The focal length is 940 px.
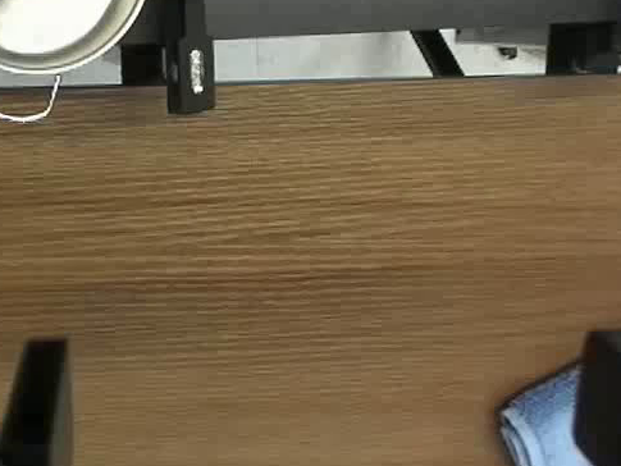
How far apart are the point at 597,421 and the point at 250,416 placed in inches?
16.25

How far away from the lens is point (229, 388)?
1.807 ft

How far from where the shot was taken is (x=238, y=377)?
1.806 feet

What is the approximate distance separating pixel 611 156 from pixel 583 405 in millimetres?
447

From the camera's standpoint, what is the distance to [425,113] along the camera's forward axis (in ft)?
1.80

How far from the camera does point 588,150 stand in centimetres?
58.5

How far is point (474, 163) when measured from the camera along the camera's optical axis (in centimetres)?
56.4

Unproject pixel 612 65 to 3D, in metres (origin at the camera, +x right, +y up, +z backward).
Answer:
(0.173, 0.097, -0.584)

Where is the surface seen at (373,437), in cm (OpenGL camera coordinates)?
(3.7, -12.7, -59.0)

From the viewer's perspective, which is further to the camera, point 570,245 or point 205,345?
point 570,245

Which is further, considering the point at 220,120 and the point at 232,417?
the point at 232,417

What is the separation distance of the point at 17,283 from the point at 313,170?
0.18 meters

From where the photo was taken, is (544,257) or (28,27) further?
(544,257)

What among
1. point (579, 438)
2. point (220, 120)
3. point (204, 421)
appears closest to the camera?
point (579, 438)

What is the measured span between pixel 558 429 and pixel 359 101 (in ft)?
0.76

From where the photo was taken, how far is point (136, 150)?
19.67 inches

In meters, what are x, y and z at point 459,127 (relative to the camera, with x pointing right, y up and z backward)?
(0.082, 0.060, -0.556)

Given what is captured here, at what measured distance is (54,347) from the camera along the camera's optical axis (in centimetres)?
14.9

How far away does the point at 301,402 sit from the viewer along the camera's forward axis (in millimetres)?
568

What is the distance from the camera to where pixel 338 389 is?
574 mm

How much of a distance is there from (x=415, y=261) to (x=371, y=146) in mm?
76

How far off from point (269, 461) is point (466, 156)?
0.21 m

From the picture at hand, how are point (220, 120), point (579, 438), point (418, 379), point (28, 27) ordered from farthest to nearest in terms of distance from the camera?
point (418, 379) > point (220, 120) > point (28, 27) > point (579, 438)
